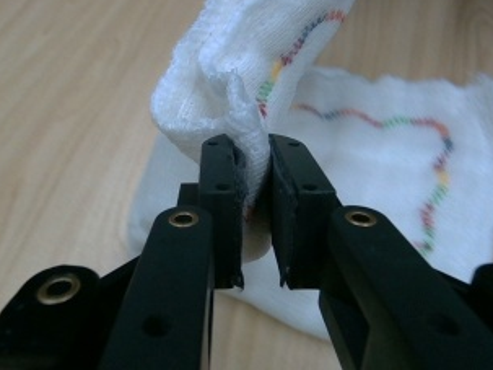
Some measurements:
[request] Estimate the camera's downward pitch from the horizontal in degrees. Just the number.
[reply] 61
